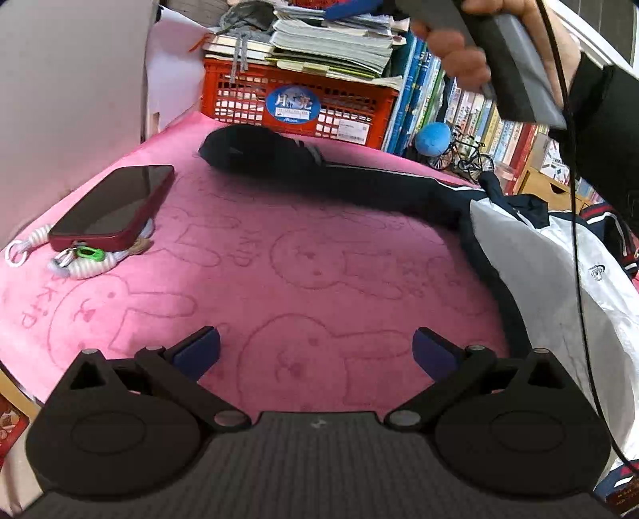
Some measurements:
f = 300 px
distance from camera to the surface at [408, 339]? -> The depth is 175 mm.
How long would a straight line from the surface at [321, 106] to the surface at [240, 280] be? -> That's roughly 436 mm.
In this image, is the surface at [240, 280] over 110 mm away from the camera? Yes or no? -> yes
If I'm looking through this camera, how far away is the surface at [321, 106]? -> I'd estimate 502 mm.
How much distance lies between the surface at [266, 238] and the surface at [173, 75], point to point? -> It comes to 363 mm.
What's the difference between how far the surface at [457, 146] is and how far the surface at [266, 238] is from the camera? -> That's about 325 mm.
